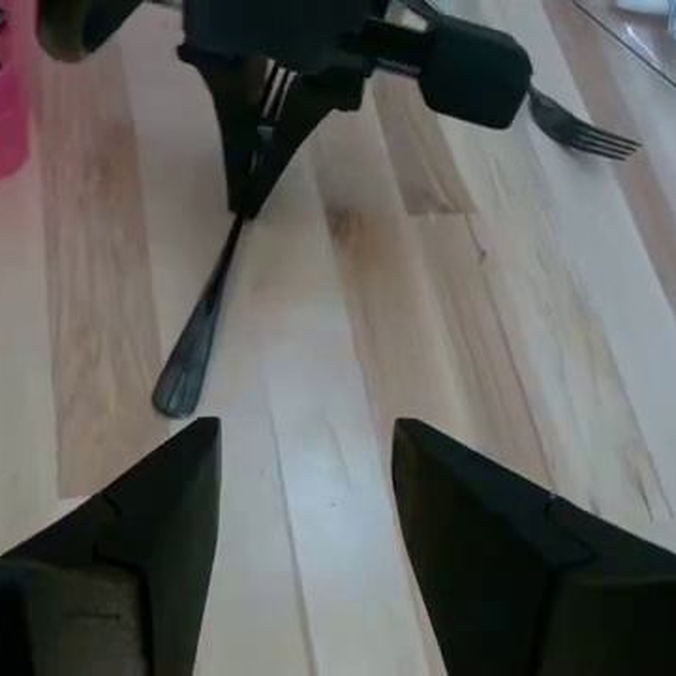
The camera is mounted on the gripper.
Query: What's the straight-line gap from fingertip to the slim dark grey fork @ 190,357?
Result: 162 millimetres
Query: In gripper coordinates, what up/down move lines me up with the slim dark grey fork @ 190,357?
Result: down: 45 millimetres
